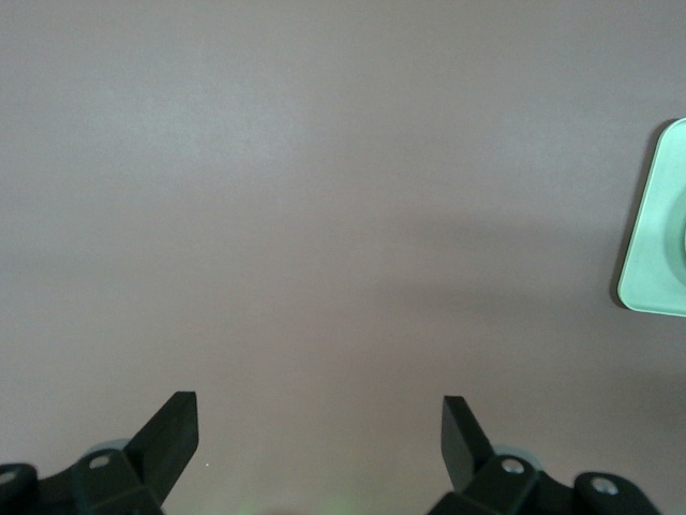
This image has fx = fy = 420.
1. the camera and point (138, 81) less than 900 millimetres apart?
Yes.
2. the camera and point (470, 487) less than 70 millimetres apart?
No.
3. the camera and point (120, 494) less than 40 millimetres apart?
No.
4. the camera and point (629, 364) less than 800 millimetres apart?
Yes.
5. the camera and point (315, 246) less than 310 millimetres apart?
No.
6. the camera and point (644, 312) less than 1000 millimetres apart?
Yes.
